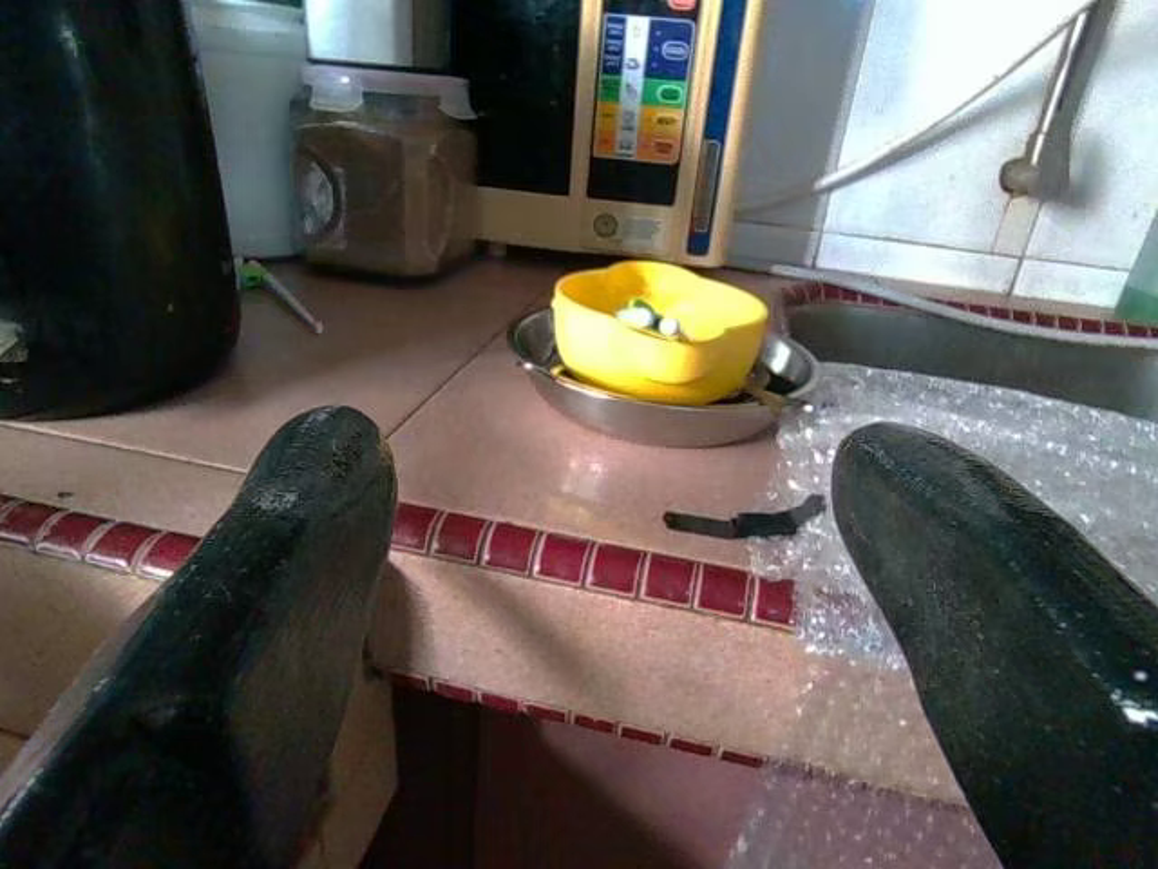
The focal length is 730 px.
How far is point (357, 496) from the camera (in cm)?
8.5
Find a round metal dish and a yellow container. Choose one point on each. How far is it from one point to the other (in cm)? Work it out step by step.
Round metal dish: pixel (730, 420), depth ≈ 32.3 cm
Yellow container: pixel (701, 366), depth ≈ 31.3 cm
Offset in the image plane ≈ 2.7 cm
Depth offset = 32.3 - 31.3 = 1.0 cm
Total distance = √(offset in the image plane² + depth offset²) = √(2.7² + 1.0²) = 2.9 cm
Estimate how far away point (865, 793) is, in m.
0.271
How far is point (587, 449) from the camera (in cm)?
33.0
